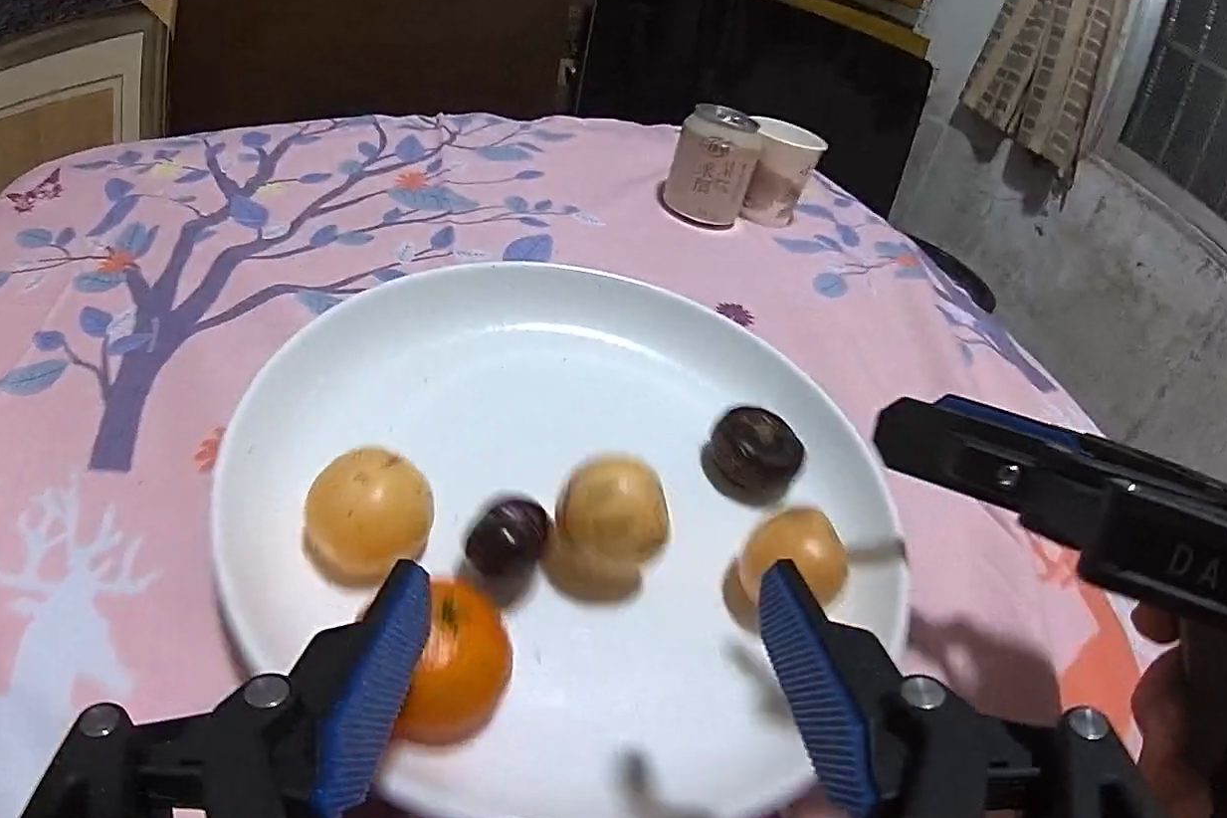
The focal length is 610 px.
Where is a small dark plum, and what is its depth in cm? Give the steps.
Pixel: (509, 535)
Edge pixels: (476, 571), (540, 506)
Span in the image = sqrt((540 - 476)^2 + (571 - 506)^2) = 91 px
Real span ≈ 2.8 cm
Depth = focal length * real span / span in the image = 610 * 2.8 / 91 = 18.8 cm
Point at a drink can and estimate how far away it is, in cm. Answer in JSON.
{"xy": [708, 182], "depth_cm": 45.0}
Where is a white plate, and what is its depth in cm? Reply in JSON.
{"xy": [563, 361], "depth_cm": 29.4}
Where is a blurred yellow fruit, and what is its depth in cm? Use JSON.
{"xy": [613, 515], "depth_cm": 18.8}
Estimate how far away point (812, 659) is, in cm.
9.0
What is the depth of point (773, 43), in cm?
118.3
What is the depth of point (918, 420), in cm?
13.8
